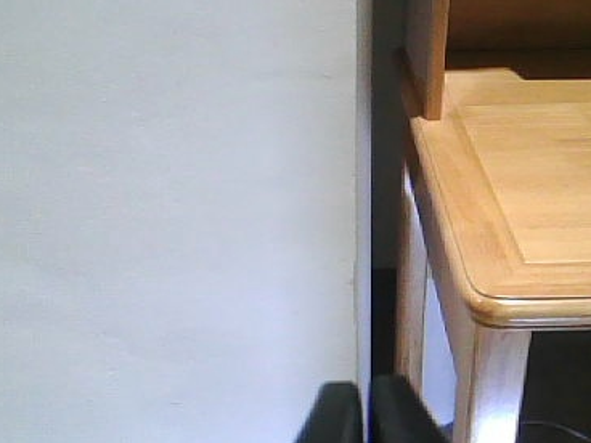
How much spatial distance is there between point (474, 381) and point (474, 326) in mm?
52

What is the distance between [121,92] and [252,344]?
0.301 metres

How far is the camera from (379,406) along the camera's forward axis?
10.5cm

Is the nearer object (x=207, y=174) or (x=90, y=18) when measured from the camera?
(x=90, y=18)

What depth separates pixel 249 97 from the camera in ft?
2.365

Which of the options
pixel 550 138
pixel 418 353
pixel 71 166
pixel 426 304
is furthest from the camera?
pixel 418 353

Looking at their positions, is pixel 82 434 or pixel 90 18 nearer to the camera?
pixel 90 18

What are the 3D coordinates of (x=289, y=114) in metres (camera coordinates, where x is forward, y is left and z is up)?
(0.728, 0.005, 0.097)

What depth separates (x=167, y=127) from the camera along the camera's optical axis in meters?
0.736

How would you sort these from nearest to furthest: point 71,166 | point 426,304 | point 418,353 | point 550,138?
point 550,138
point 71,166
point 426,304
point 418,353

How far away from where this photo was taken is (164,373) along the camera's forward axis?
0.874 meters

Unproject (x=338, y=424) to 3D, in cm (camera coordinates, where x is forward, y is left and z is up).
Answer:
(10.0, -0.5, -2.6)

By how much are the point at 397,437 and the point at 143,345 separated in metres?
0.786

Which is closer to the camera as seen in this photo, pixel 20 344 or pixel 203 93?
pixel 203 93

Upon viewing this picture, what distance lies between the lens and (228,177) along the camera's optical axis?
0.760 meters

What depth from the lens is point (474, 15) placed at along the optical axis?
0.901 m

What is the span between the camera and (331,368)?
0.870 metres

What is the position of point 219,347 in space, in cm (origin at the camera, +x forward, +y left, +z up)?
(85.6, 8.1, -13.5)

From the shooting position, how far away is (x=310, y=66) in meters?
0.705

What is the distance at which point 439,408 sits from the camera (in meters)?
1.109

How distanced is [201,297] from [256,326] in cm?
6.6

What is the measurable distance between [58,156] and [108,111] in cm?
6.7

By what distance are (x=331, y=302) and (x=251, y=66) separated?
0.264 metres
